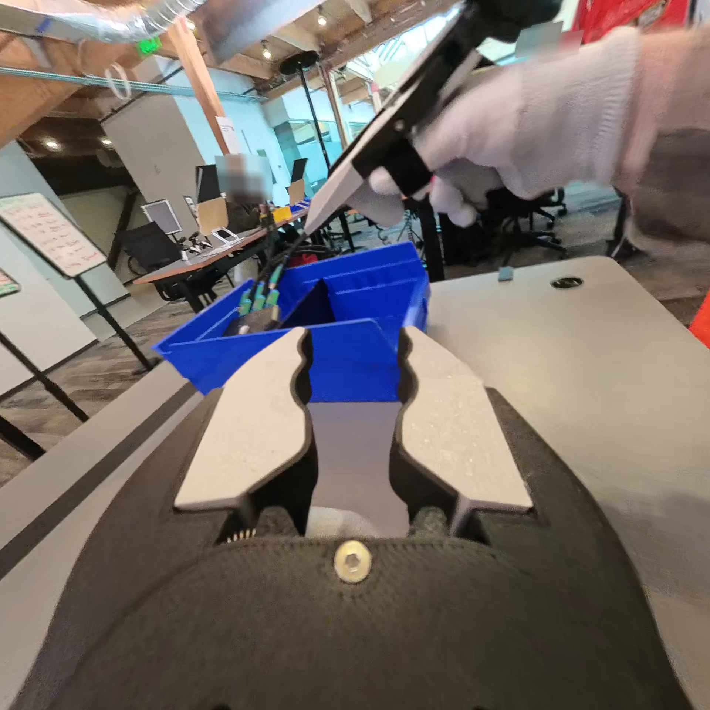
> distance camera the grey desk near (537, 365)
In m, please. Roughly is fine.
0.29 metres
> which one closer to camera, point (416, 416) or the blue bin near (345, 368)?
Point (416, 416)
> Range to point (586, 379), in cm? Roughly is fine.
26 centimetres
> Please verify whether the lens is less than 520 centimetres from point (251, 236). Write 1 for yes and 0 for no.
1
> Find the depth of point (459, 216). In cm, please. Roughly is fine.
24 centimetres
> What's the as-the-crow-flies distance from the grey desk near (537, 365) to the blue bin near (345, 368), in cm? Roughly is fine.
18 centimetres
